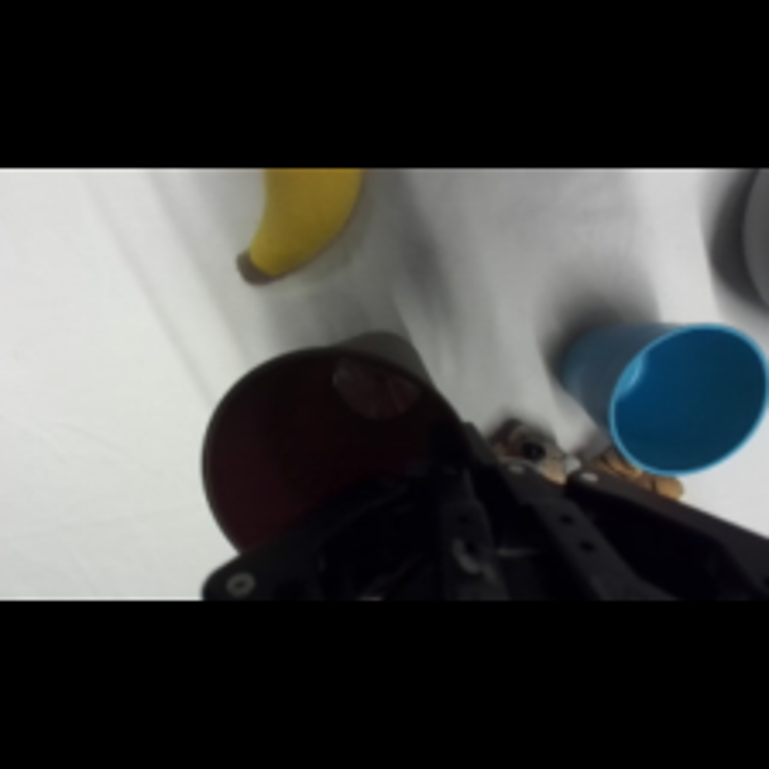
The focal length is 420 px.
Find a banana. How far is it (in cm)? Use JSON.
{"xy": [300, 217], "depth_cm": 22.4}
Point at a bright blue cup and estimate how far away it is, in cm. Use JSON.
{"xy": [688, 399], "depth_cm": 25.1}
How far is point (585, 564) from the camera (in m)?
0.075
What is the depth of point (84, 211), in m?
0.253
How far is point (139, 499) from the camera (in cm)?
30.7
